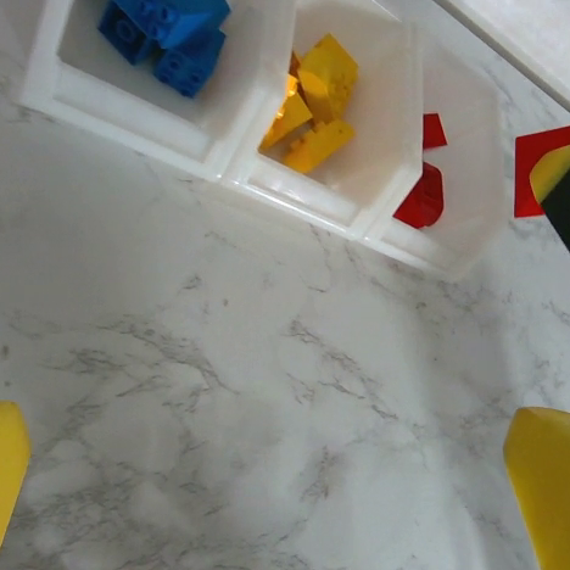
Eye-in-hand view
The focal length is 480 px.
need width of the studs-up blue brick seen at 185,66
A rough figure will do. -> That'd be about 3 cm.
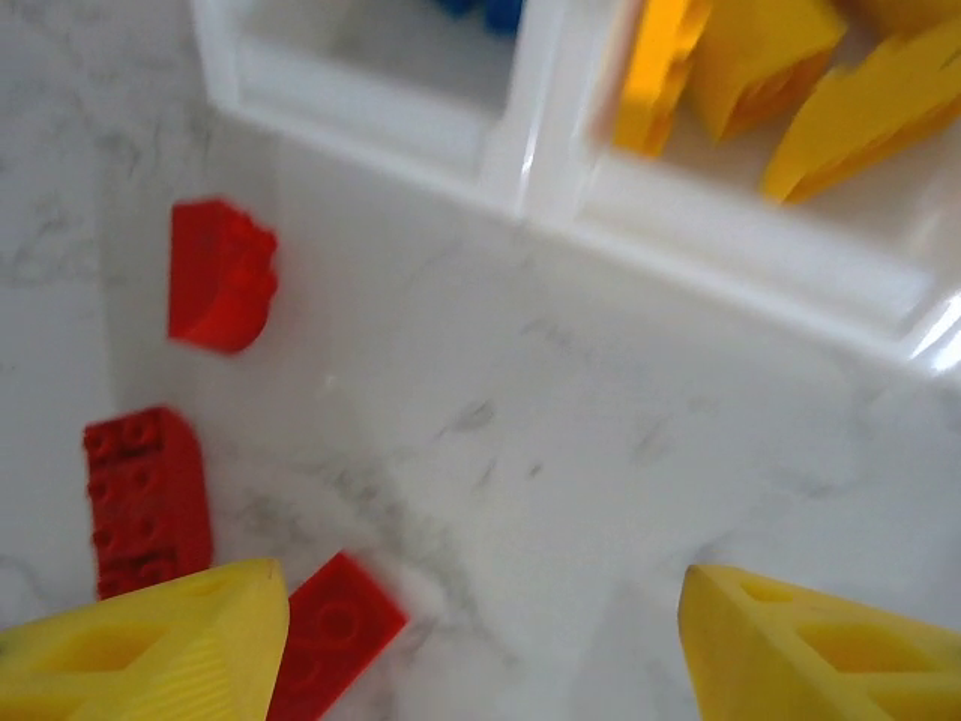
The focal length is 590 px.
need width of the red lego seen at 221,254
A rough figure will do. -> That'd be about 3 cm.
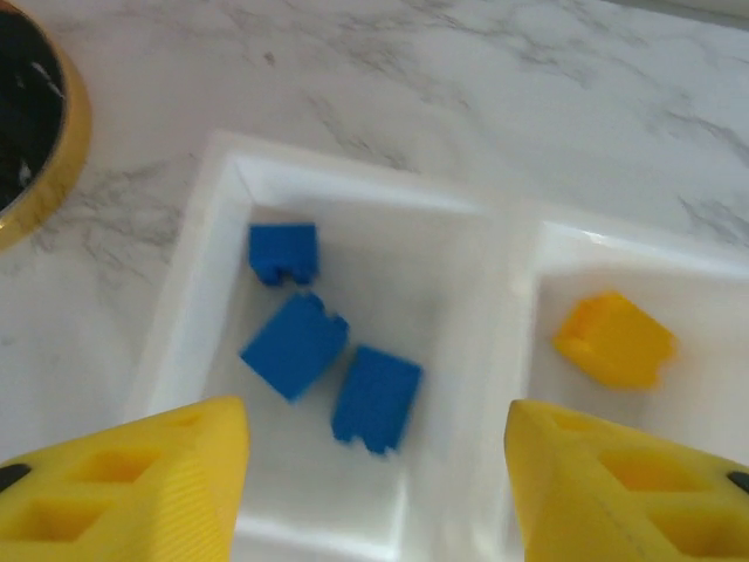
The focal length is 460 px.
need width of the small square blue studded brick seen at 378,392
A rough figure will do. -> That'd be about 3 cm.
